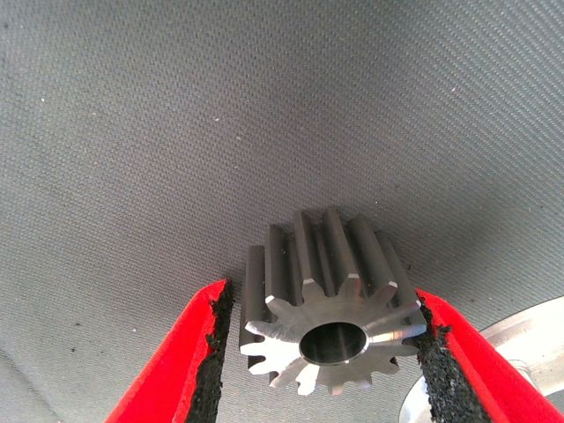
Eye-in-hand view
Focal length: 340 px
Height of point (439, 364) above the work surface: 3 cm
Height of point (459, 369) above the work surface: 3 cm
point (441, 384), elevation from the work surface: 3 cm
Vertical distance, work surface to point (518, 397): 4 cm
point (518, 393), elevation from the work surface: 4 cm
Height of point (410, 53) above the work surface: 0 cm
